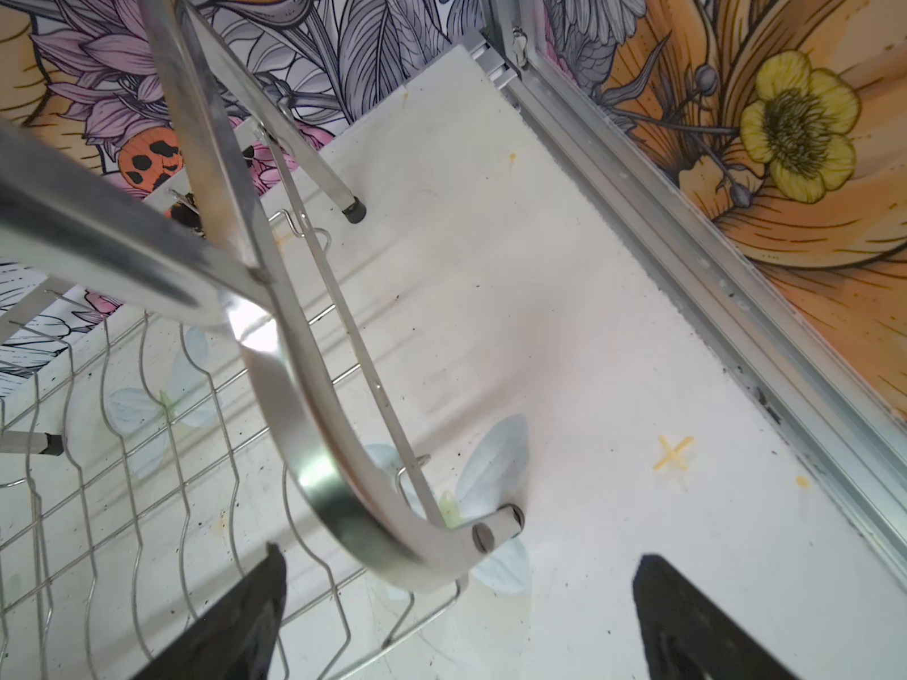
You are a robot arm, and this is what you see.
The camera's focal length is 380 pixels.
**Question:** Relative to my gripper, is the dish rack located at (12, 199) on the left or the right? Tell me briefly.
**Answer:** Hmm, left.

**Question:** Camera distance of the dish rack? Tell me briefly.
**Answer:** The dish rack sits about 2.1 in away.

